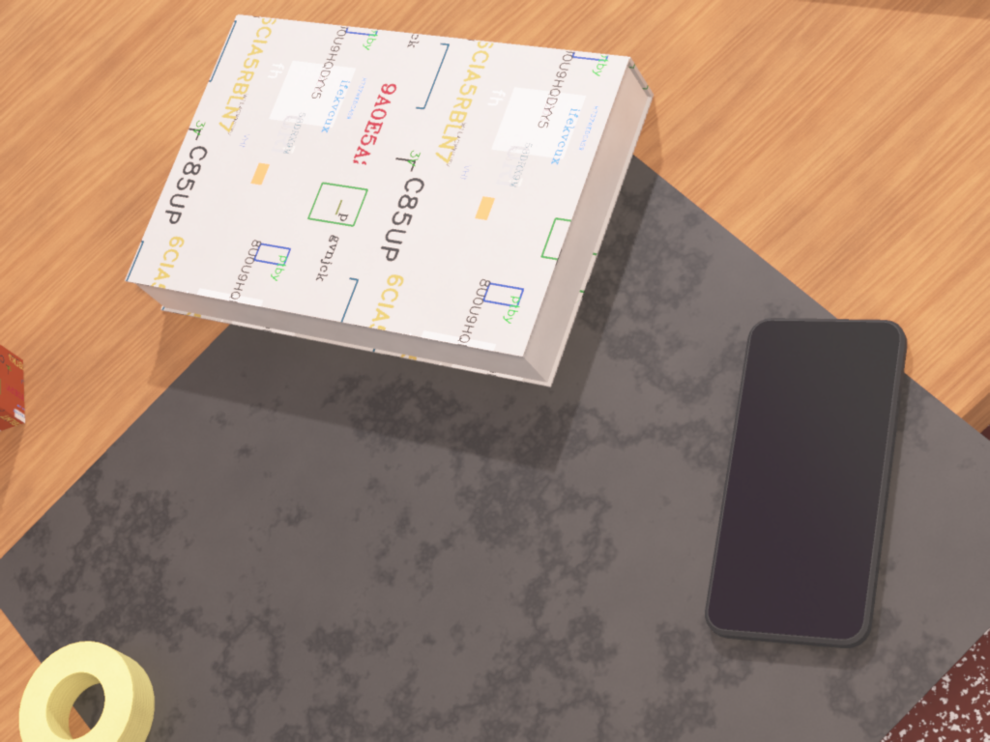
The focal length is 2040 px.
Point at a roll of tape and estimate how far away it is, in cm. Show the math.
Pixel: (72, 680)
Endpoints: (24, 691), (153, 691)
Size in the image = 153 - 24 = 129 px
Actual size: about 6.2 cm
Distance from the camera = focal length * actual size / size in the image = 2040 * 6.2 / 129 = 98.0 cm
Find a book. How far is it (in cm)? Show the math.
Pixel: (396, 192)
Endpoints: (357, 348), (419, 34)
Size in the image = sqrt((419 - 357)^2 + (348 - 34)^2) = 320 px
Actual size: about 15.8 cm
Distance from the camera = focal length * actual size / size in the image = 2040 * 15.8 / 320 = 100.7 cm
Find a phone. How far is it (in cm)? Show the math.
Pixel: (807, 482)
Endpoints: (785, 642), (826, 319)
Size in the image = sqrt((826 - 785)^2 + (642 - 319)^2) = 326 px
Actual size: about 14.4 cm
Distance from the camera = focal length * actual size / size in the image = 2040 * 14.4 / 326 = 90.1 cm
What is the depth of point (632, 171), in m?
0.96
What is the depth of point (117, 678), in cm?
93.6
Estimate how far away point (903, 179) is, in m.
0.91
